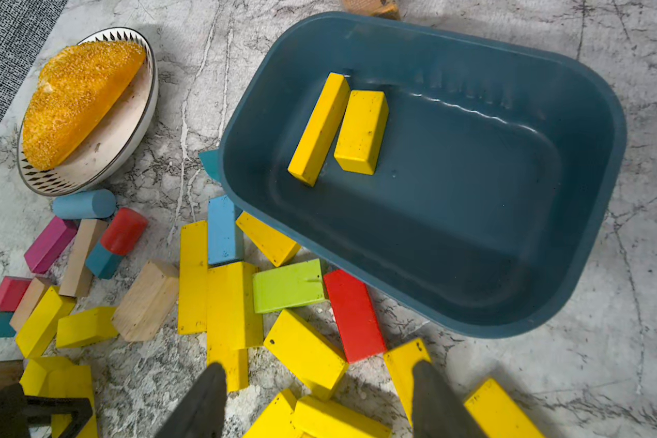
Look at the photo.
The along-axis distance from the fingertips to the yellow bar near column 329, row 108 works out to 22.7 cm.
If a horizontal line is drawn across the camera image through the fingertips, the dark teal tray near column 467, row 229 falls above it.
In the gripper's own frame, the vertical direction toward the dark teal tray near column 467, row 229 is down.
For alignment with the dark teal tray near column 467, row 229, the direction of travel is right.
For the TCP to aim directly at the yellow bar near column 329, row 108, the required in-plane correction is 0.7 cm to the right and 1.2 cm up.
